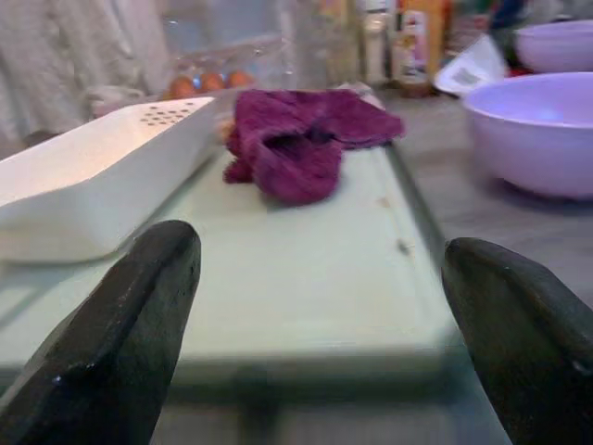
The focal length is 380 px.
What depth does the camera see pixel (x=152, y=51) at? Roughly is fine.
70 centimeters
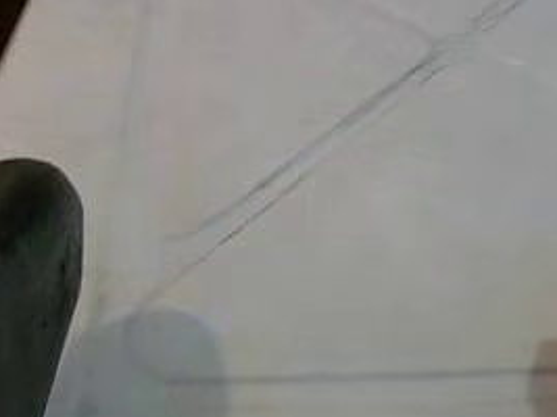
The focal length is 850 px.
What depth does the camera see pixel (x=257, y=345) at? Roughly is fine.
12 centimeters
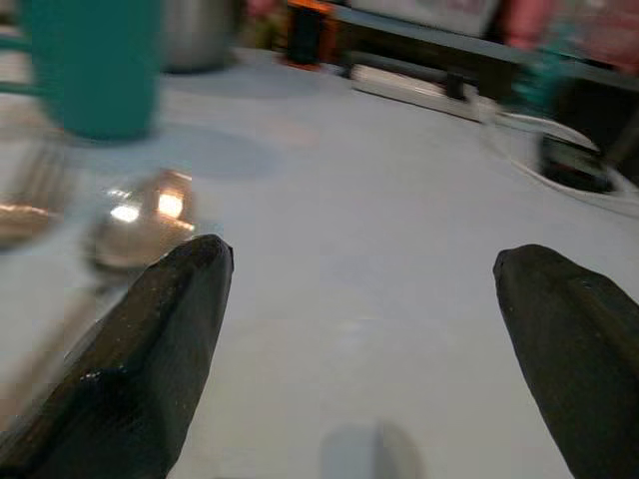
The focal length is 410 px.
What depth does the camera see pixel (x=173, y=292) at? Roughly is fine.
7 centimeters
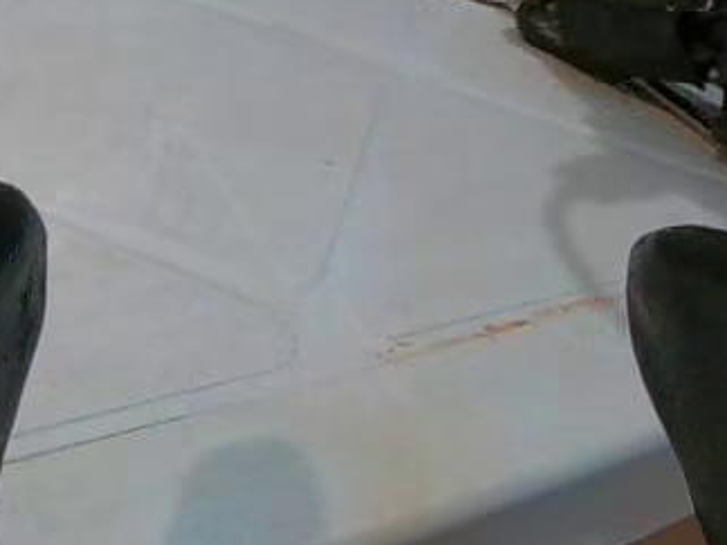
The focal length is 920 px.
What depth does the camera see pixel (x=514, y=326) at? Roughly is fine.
18 centimeters
